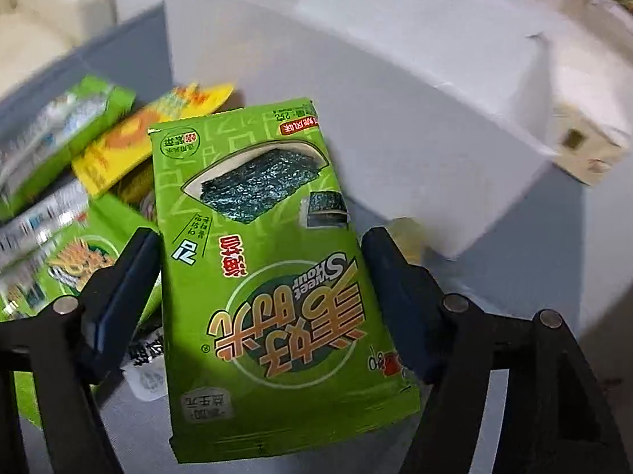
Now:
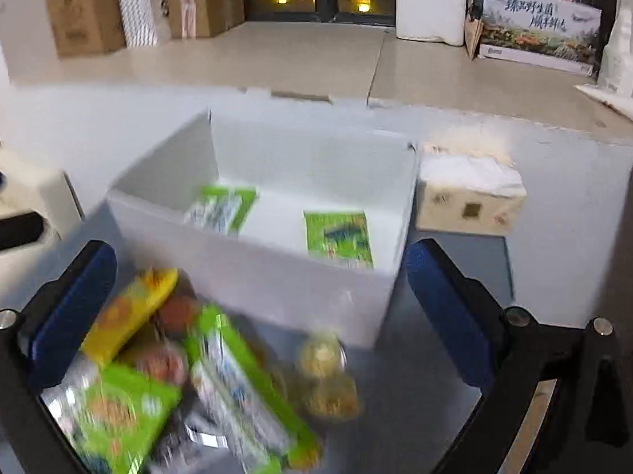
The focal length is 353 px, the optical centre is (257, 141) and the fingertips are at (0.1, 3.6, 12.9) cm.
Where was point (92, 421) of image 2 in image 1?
[57, 273]
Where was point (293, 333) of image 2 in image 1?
[374, 214]
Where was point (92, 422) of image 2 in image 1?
[56, 275]
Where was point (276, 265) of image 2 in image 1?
[392, 89]
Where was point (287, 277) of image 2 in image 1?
[400, 116]
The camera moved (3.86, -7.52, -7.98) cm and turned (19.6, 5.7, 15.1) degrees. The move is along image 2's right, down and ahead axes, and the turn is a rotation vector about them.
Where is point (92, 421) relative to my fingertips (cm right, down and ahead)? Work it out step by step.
Same point in image 1: (57, 273)
Lens distortion: too large to triangulate
Estimated depth ≈ 19.7 cm
Right of the camera ≈ -13.6 cm
Down from the camera ≈ 23.0 cm
From the fingertips = (right, down, depth) - fingertips = (-13.6, 23.0, 19.7) - (0.1, 3.6, 12.9) = (-13.7, 19.4, 6.8) cm
Between the fingers? no
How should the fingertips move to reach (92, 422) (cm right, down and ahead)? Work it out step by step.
Same point in image 1: (56, 275)
Lens distortion: too large to triangulate
Estimated depth ≈ 19.6 cm
Right of the camera ≈ -13.6 cm
Down from the camera ≈ 23.1 cm
From the fingertips = (right, down, depth) - fingertips = (-13.6, 23.1, 19.6) - (0.1, 3.6, 12.9) = (-13.7, 19.5, 6.7) cm
Between the fingers? no
